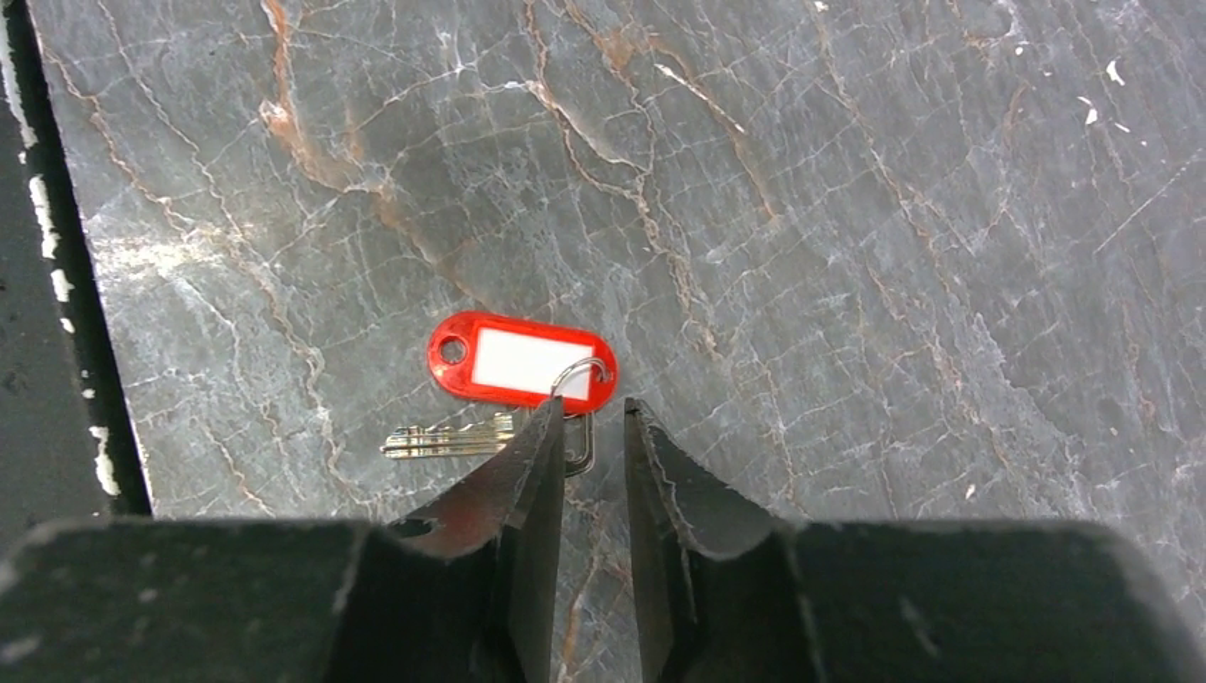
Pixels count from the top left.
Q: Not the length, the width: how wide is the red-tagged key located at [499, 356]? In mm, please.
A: Probably around 21 millimetres.
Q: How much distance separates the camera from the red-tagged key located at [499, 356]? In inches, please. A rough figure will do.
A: The red-tagged key located at [499, 356] sits about 6 inches away.
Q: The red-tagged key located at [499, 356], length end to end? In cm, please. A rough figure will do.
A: 5 centimetres end to end.
